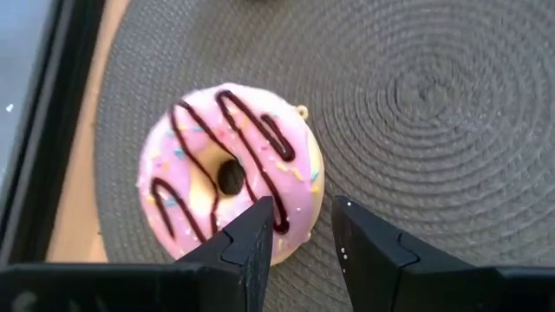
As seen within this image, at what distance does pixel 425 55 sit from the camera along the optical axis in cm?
13.9

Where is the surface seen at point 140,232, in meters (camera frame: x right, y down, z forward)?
(-0.081, 0.044, 0.162)

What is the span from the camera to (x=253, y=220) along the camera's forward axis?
0.257 feet

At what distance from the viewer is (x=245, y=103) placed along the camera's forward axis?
0.374 feet

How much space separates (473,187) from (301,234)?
0.261 ft

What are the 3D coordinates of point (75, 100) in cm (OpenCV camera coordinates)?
(-14.1, -3.9, 19.1)

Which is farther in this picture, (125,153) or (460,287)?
(125,153)

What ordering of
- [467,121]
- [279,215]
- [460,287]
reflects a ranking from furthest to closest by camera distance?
1. [467,121]
2. [279,215]
3. [460,287]

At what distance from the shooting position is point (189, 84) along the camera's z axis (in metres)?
0.172

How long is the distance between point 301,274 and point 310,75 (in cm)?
10.2

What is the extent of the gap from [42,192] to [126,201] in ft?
0.194

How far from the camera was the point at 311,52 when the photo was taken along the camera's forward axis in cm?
15.5

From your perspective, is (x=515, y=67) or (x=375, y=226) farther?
(x=515, y=67)

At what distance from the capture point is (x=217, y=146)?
122 mm

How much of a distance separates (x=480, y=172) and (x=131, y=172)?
0.187 m

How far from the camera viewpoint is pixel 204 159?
4.88 inches

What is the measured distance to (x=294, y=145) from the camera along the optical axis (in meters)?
0.109

